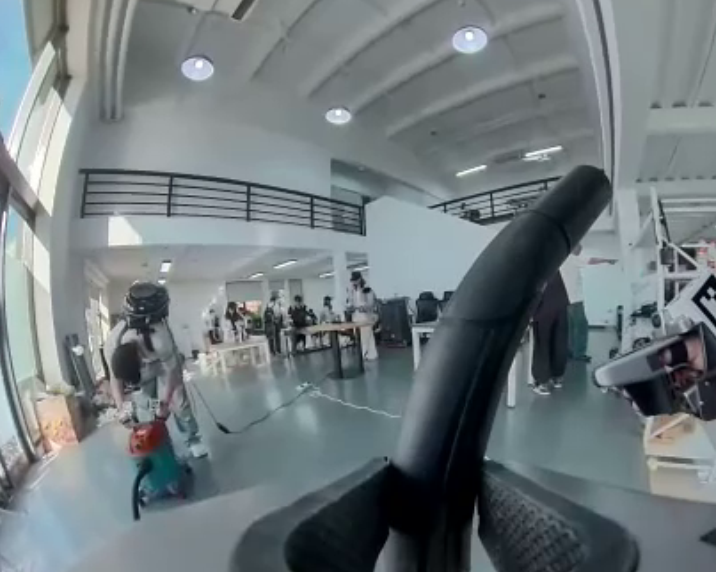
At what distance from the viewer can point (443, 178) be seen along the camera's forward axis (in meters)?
10.042

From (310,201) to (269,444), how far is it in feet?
18.290

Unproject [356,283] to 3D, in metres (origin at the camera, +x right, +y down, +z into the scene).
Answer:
(-0.034, -0.048, 4.609)

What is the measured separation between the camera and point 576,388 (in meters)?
2.091

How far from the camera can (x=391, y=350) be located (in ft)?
17.704

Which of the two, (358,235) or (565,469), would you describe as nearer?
(565,469)

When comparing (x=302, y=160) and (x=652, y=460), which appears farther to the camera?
(x=302, y=160)

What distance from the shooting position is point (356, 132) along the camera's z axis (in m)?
7.405

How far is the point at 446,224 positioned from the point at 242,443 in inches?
204.81

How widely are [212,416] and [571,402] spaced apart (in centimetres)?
369.9

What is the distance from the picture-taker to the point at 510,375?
2033 millimetres

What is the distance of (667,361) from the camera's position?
5.75 inches

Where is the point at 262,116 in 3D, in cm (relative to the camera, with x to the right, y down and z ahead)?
(-226.0, -378.0, 579.3)

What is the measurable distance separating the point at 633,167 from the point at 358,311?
4224 millimetres

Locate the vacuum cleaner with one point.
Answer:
(155, 462)

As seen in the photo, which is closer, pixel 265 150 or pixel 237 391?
pixel 237 391

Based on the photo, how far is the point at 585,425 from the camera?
1397 millimetres

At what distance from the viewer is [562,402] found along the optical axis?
1866 mm

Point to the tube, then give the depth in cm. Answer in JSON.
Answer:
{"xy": [484, 345], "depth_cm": 10.1}
